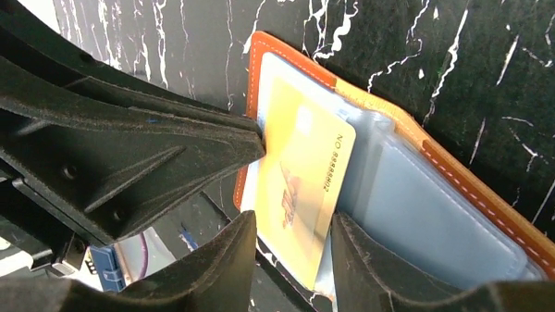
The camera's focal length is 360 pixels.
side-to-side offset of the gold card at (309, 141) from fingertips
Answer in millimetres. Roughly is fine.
right by 7 millimeters
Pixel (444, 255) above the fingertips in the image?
no
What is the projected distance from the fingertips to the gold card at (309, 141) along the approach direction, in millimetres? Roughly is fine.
~20 millimeters
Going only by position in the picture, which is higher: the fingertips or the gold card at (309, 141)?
the gold card at (309, 141)
